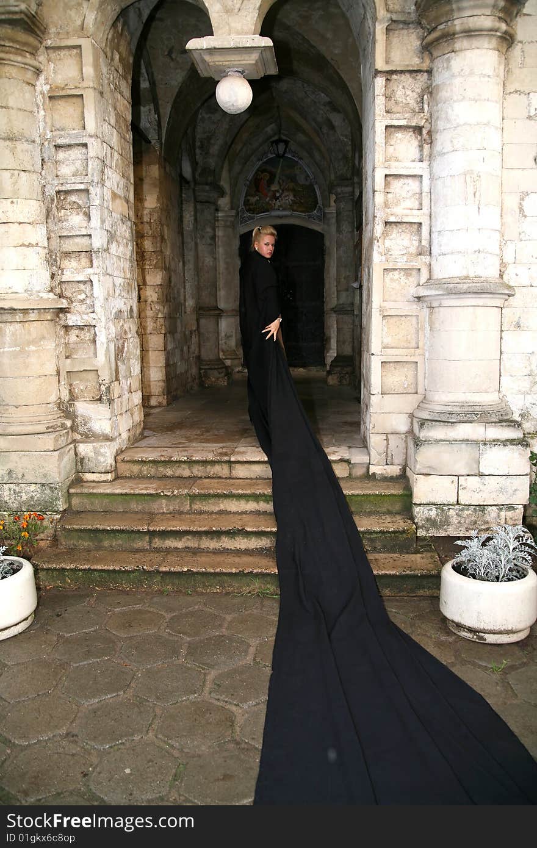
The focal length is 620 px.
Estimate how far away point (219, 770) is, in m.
2.607
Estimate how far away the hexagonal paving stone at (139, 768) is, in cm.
264.5
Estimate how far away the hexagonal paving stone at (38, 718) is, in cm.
304.9
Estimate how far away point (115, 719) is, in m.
3.004
